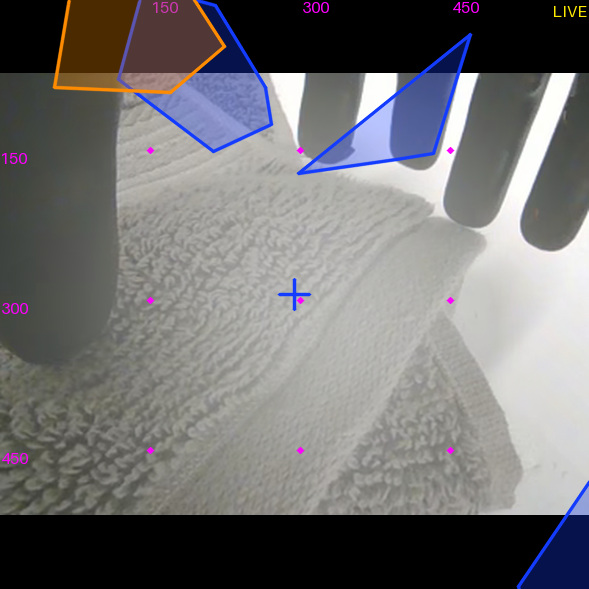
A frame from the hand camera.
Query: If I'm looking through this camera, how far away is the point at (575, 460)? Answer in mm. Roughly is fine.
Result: 156
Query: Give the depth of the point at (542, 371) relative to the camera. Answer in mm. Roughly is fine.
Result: 172
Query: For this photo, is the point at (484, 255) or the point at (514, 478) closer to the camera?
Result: point at (514, 478)
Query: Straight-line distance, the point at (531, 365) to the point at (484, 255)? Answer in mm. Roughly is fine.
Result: 42
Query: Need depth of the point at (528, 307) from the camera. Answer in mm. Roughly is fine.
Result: 188
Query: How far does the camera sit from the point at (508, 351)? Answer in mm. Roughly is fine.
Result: 173
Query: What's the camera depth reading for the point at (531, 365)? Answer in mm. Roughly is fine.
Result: 172
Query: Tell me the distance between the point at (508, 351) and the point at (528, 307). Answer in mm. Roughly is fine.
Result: 22
